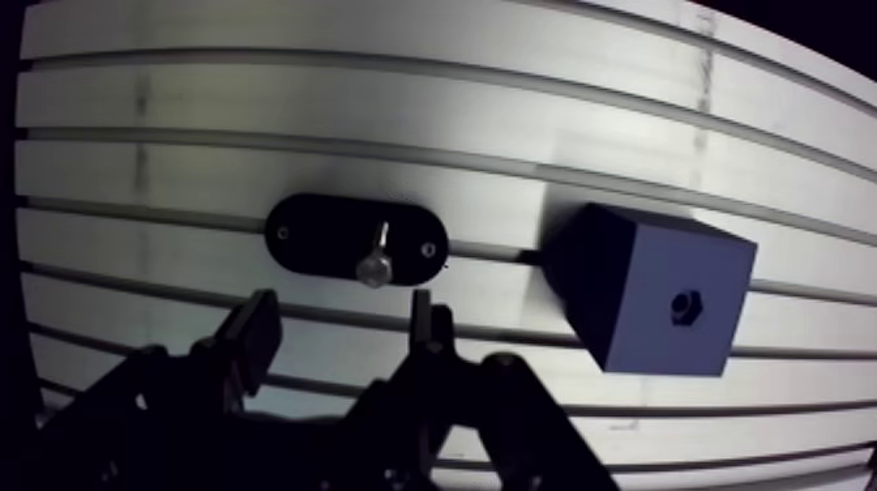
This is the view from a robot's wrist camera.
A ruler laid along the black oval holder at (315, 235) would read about 10 cm.
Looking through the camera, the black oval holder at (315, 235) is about 27 cm away.
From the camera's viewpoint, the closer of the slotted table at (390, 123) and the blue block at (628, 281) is the blue block.
